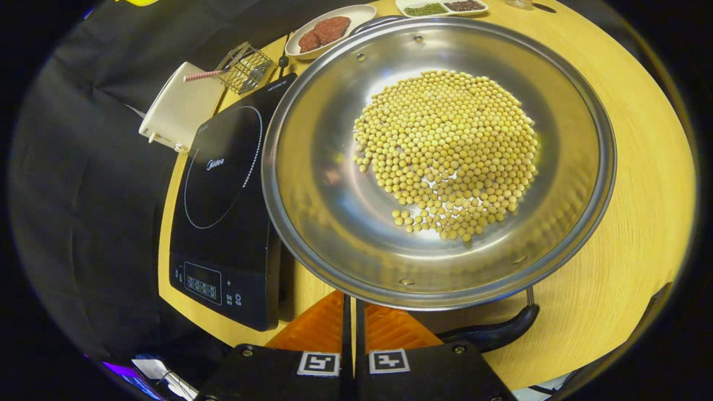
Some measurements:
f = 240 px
- I'm wondering how far the spot at x=305, y=301 is from the spot at x=222, y=158. (in centimetres) Just the number.
= 22.6
- Seen from the camera, which is farther off, the spot at x=415, y=160 or the spot at x=305, y=301?
= spot at x=305, y=301
- Which is closer to the camera if you compare the spot at x=321, y=348 and the spot at x=286, y=255?
= spot at x=321, y=348
- The spot at x=222, y=158 is how far from the camera (centimetres)? Just the number.
= 26.4
